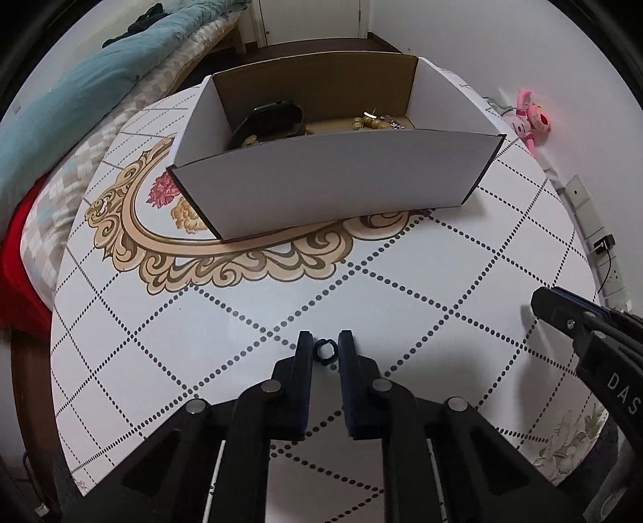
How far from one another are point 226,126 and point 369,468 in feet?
0.861

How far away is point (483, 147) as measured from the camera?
10.2 centimetres

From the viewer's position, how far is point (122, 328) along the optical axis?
0.133 meters

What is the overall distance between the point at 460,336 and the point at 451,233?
70 mm

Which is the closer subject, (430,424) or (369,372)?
(430,424)

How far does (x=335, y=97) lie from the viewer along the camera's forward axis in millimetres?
174

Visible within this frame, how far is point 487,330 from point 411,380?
60 millimetres

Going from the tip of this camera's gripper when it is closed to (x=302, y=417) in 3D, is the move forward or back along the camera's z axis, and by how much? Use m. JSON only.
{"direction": "back", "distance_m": 0.062}

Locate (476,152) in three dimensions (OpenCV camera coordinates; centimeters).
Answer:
(8.5, -6.8, 10.6)

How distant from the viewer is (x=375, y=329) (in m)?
0.131

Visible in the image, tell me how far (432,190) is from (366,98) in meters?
0.115

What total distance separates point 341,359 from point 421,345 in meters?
0.053

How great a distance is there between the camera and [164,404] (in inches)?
4.54

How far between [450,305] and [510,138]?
0.241 metres

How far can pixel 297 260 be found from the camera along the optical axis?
0.147 meters

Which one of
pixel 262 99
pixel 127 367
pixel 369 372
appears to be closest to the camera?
pixel 369 372

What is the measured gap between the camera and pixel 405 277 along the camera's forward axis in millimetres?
141

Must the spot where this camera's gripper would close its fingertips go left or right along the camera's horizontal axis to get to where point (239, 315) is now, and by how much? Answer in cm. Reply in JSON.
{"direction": "left", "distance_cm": 4.8}

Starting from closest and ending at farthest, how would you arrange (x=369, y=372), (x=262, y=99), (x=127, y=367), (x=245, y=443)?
(x=245, y=443) → (x=369, y=372) → (x=127, y=367) → (x=262, y=99)

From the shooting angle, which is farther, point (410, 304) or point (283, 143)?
point (410, 304)

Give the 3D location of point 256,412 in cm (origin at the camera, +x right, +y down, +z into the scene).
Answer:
(-2.0, 4.2, 6.4)

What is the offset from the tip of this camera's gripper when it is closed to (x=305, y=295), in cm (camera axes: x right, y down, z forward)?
(-1.0, -2.2, 0.9)

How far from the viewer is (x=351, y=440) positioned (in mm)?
109

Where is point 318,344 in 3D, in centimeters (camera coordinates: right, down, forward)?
(-0.3, 3.8, 12.9)

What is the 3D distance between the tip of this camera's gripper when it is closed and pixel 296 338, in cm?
1.5

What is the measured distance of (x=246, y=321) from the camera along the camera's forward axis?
135 mm
